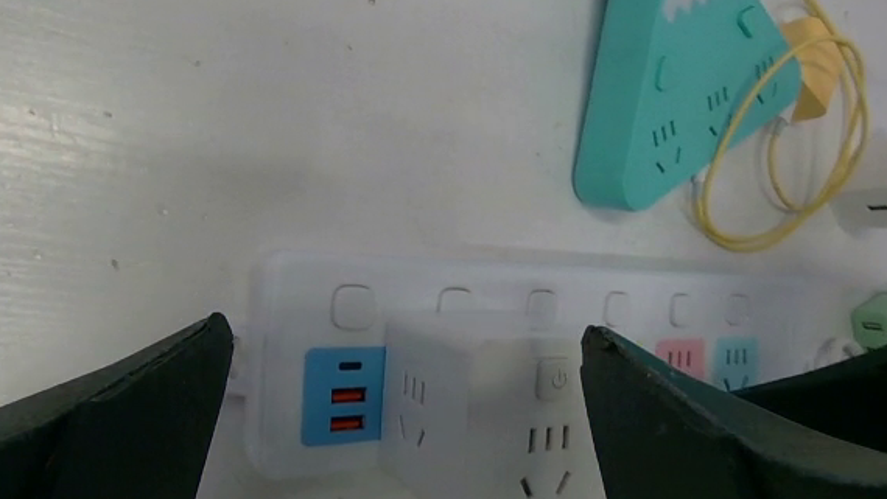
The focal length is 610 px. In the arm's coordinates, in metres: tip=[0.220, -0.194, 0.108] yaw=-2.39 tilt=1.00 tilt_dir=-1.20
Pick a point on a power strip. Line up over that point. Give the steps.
Power strip: pixel (739, 330)
Going straight down, the gripper lands at: (313, 317)
Offset right in the image: about 0.225 m
Offset up in the image: about -0.012 m
Image right, in the arm's axes = (cos(yaw), sin(yaw)) = (cos(-2.39), sin(-2.39)) = (-0.731, -0.683)
Image up, in the arm's axes = (-sin(yaw), cos(yaw)) = (0.683, -0.731)
Move = offset right * image right + offset up * image up = 0.225 * (-0.731, -0.683) + (-0.012) * (0.683, -0.731) = (-0.173, -0.145) m
Target = tip + move = (0.220, -0.194) + (-0.173, -0.145) = (0.047, -0.339) m
Length of the move = sqrt((-0.173)^2 + (-0.145)^2) = 0.226 m
Already lined up (within 0.02 m)? 0.226 >= 0.02, so no
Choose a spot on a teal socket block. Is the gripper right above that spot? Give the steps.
Teal socket block: pixel (691, 38)
Going straight down, the gripper lands at: (313, 317)
Offset right in the image: about 0.170 m
Offset up in the image: about 0.125 m
Image right, in the arm's axes = (cos(yaw), sin(yaw)) = (cos(-2.39), sin(-2.39)) = (-0.731, -0.683)
Image up, in the arm's axes = (-sin(yaw), cos(yaw)) = (0.683, -0.731)
Move = offset right * image right + offset up * image up = 0.170 * (-0.731, -0.683) + 0.125 * (0.683, -0.731) = (-0.039, -0.207) m
Target = tip + move = (0.220, -0.194) + (-0.039, -0.207) = (0.181, -0.401) m
Length of the move = sqrt((-0.039)^2 + (-0.207)^2) = 0.211 m
Lined up (within 0.02 m)? 0.211 >= 0.02, so no
